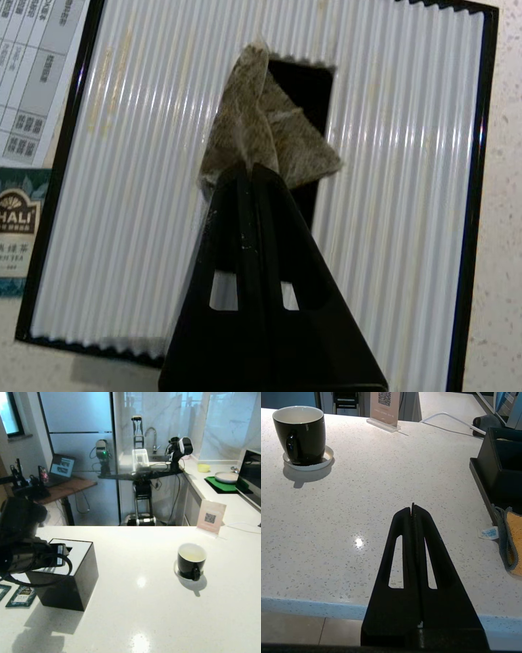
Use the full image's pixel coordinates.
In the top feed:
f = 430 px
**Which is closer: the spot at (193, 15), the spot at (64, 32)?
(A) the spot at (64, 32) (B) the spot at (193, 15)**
B

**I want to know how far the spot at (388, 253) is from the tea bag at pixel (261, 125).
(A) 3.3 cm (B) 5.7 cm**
B

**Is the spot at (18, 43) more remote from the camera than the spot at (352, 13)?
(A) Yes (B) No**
A

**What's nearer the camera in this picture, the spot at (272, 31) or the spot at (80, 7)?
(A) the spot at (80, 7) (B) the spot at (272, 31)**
B

